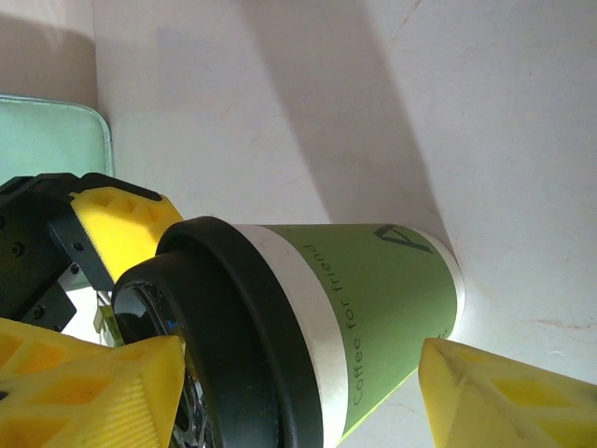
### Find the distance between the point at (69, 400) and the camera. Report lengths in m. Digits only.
0.069

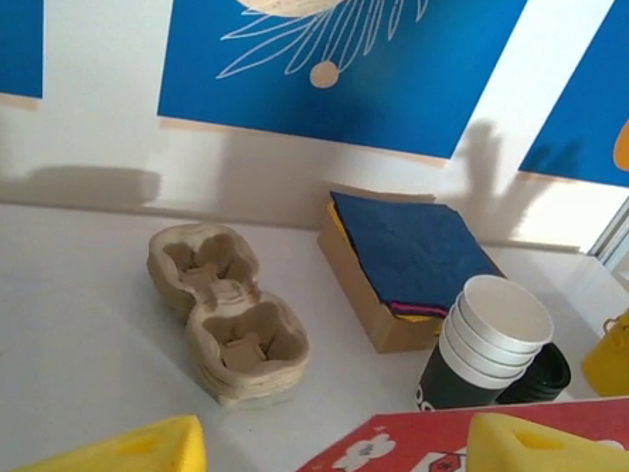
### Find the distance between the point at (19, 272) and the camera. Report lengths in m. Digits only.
0.584

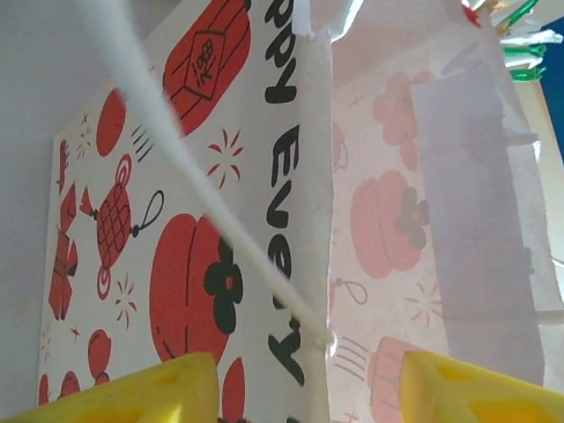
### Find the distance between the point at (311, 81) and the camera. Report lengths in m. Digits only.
0.114

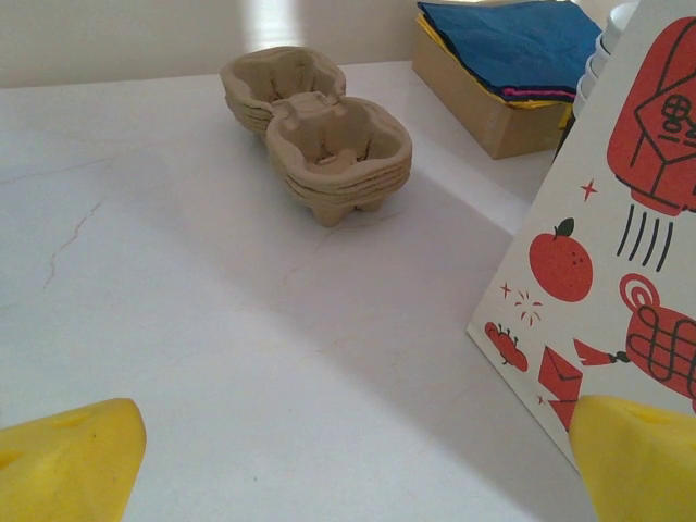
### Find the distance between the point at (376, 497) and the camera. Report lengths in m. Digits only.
0.237

